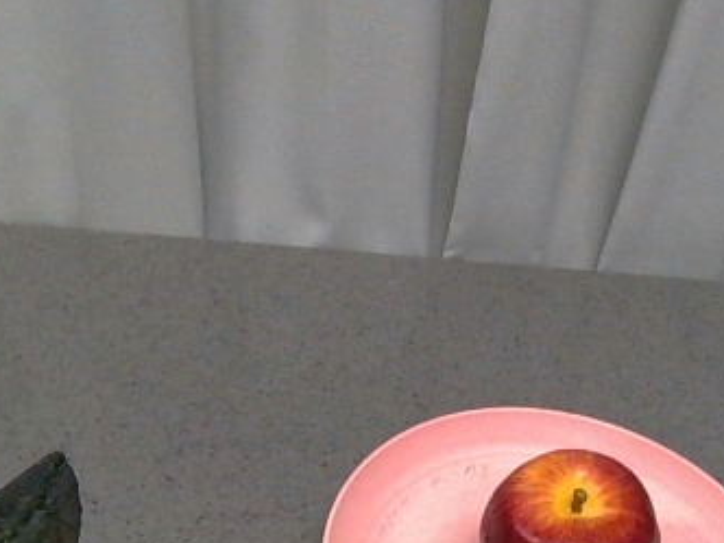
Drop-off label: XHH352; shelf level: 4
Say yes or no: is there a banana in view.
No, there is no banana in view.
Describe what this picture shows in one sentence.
A red and yellow apple sits on a pink plate on a speckled grey surface, with a pale grey curtain behind and a dark pointed tip at the lower left edge.
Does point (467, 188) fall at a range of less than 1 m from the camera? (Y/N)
Y
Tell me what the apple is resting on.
A pink plate
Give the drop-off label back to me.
XHH352
